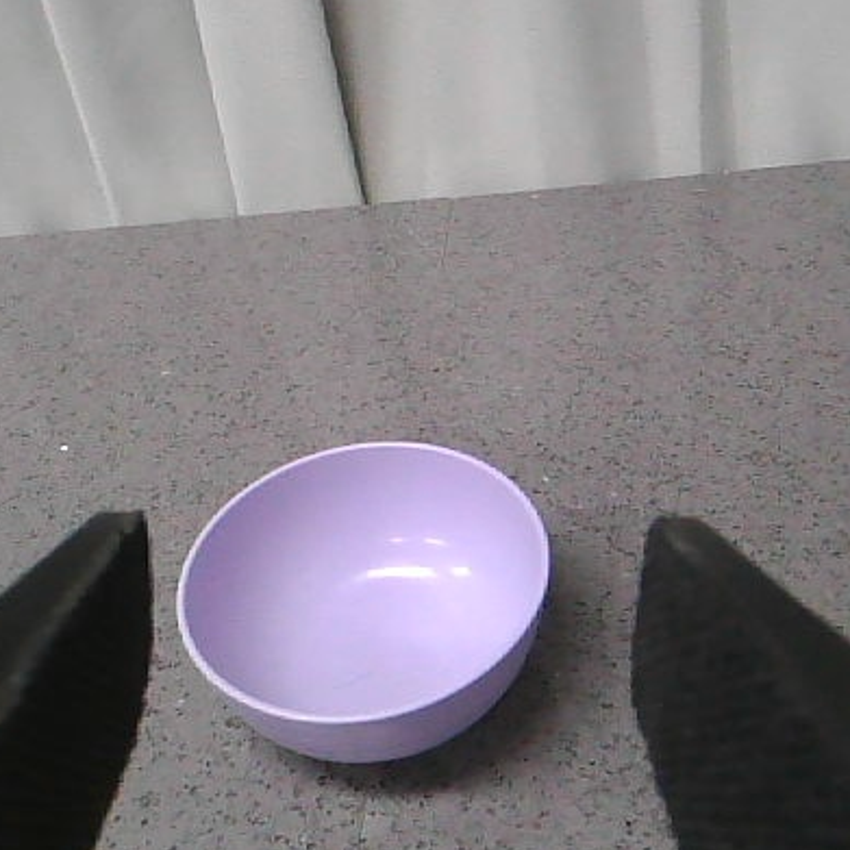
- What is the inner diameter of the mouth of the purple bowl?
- 125 mm
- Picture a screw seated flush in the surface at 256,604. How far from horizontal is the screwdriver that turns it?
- 36°
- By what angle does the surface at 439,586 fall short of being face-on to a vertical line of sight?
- 21°
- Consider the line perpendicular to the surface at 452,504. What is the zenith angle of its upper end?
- 70°
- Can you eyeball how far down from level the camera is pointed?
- 37°
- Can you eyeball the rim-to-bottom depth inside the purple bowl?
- 49 mm
